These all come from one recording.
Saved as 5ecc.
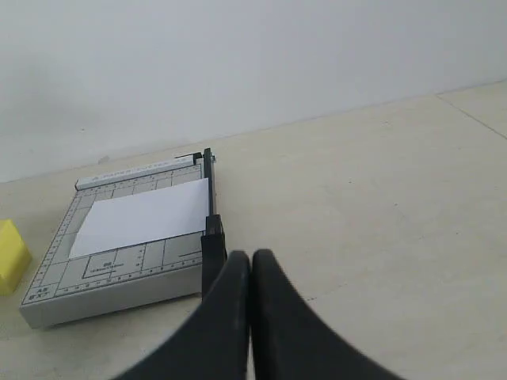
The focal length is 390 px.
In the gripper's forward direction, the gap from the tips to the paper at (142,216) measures 30.5 centimeters.
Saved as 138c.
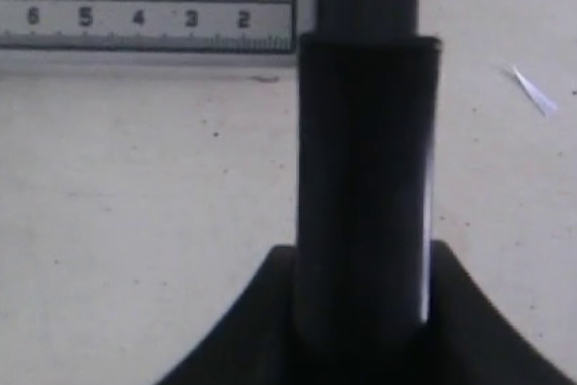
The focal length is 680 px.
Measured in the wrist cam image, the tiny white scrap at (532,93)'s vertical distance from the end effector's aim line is 1.8 centimeters up.
